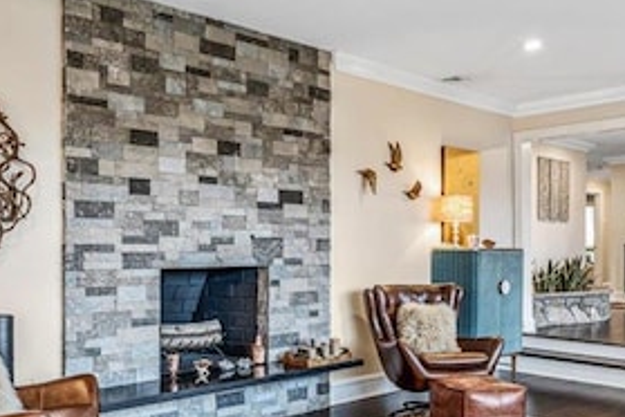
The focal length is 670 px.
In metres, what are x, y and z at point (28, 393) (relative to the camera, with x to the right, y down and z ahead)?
(-1.44, 0.93, 3.22)

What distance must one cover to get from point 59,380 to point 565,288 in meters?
7.26

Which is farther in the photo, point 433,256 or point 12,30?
point 433,256

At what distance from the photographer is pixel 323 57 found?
5.34 m

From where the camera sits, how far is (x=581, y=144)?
1012 centimetres

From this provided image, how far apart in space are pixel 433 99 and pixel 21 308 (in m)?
4.17

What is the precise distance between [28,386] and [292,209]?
236 centimetres

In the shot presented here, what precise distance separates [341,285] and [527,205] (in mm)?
2771

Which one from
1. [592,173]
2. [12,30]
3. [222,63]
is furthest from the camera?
[592,173]

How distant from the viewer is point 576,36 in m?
5.00

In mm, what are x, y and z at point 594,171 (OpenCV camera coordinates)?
(4846, -598, 11854)

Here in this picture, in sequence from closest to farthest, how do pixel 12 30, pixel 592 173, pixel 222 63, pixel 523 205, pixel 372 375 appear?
pixel 12 30 < pixel 222 63 < pixel 372 375 < pixel 523 205 < pixel 592 173

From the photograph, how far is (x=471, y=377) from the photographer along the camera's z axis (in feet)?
14.3

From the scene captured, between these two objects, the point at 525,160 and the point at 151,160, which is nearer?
the point at 151,160

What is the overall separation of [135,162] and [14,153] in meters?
0.74

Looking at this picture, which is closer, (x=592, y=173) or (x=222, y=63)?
(x=222, y=63)

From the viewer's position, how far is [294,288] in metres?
5.00

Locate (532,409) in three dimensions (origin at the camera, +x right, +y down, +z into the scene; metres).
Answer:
(1.70, 1.57, 5.17)

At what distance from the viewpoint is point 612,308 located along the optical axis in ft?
35.5

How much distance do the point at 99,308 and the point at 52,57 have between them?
4.88ft

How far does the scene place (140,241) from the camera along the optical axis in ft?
13.6

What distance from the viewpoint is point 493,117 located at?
279 inches

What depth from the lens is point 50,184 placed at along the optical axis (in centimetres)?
379
